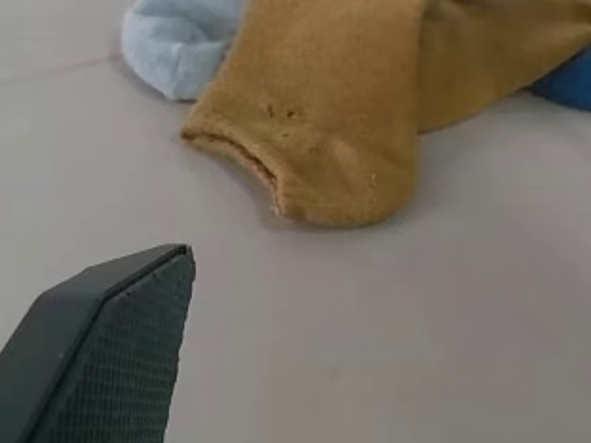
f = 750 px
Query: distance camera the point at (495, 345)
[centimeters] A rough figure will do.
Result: Maybe 22 centimeters.
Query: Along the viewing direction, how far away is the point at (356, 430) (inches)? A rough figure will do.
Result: The depth is 8 inches.
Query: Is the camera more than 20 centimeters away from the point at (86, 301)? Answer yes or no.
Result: no
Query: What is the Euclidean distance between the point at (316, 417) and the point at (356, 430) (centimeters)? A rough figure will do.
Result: They're about 1 centimeter apart.
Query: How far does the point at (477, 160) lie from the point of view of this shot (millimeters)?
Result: Roughly 292 millimeters from the viewpoint.
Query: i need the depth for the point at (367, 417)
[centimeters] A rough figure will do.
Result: Its depth is about 20 centimeters.
